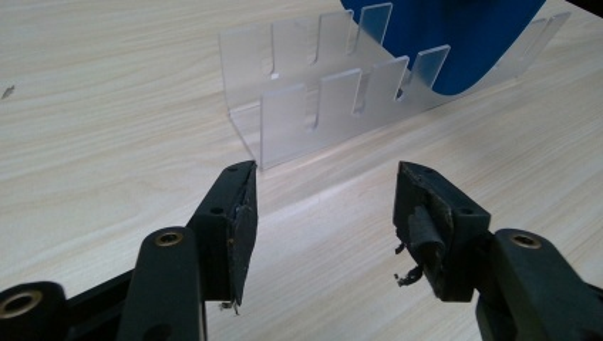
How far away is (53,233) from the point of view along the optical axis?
176mm

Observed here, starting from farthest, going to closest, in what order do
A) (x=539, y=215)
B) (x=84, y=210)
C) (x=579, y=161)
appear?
(x=579, y=161) → (x=539, y=215) → (x=84, y=210)

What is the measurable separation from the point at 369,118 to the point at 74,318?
0.682 ft

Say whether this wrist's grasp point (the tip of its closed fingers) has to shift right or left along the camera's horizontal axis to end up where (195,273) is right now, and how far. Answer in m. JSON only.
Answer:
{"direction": "left", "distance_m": 0.030}

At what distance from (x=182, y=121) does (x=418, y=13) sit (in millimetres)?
202

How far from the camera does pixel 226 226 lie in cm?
7.2

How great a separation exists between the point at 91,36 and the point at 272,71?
0.192 metres

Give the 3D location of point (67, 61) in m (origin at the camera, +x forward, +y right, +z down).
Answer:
(0.266, -0.203, -0.095)

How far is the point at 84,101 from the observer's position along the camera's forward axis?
24.0 centimetres

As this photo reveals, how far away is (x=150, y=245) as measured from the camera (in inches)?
2.63

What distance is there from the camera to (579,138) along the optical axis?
0.888 feet

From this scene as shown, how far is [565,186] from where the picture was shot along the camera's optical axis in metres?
0.235

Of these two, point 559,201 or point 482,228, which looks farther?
point 559,201

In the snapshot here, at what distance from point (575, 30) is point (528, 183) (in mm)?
314

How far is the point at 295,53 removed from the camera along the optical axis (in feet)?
0.769

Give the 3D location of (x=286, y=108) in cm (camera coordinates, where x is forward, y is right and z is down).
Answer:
(17.7, -0.9, -3.6)

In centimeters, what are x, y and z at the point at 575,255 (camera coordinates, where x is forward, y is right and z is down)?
(20.0, 17.9, 5.5)

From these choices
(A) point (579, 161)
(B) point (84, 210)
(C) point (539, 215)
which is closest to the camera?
(B) point (84, 210)

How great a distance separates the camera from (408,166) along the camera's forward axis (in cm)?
10.1

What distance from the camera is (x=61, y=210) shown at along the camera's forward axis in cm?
18.4

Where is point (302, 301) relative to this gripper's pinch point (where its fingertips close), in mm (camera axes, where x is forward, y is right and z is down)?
(54, -9, 64)

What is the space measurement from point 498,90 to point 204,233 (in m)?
0.330

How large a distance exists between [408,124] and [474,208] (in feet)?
0.648

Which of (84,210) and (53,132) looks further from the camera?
(53,132)

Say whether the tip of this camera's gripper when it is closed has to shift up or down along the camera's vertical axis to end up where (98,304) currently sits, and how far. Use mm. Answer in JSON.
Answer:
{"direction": "down", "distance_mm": 20}

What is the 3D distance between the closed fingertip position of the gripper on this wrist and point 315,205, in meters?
0.092

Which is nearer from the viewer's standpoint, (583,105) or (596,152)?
(596,152)
